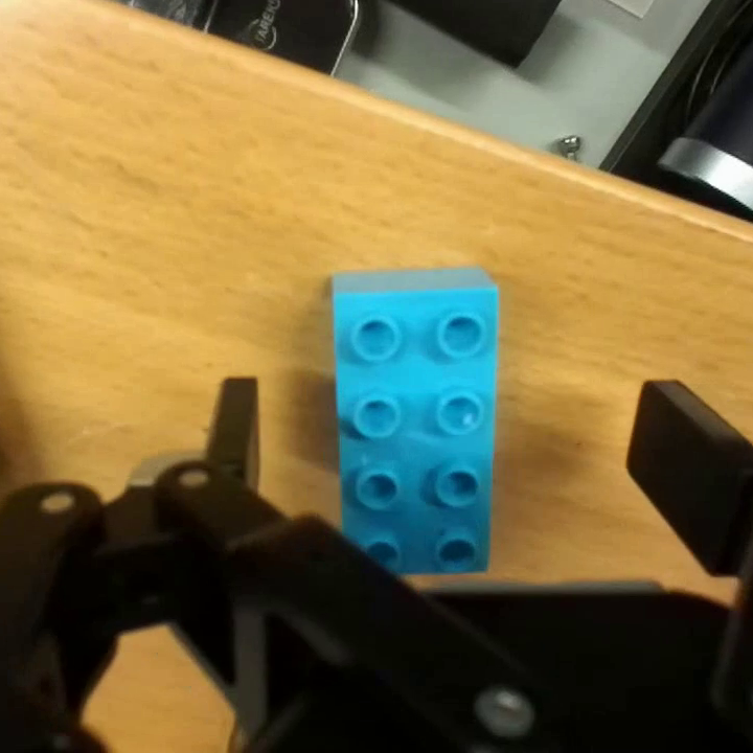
Ignore everything else; how wide is the Lego located at [413, 315]?
1.3 inches
What's the span of the Lego located at [413, 315] along its longest direction?
2.7 inches
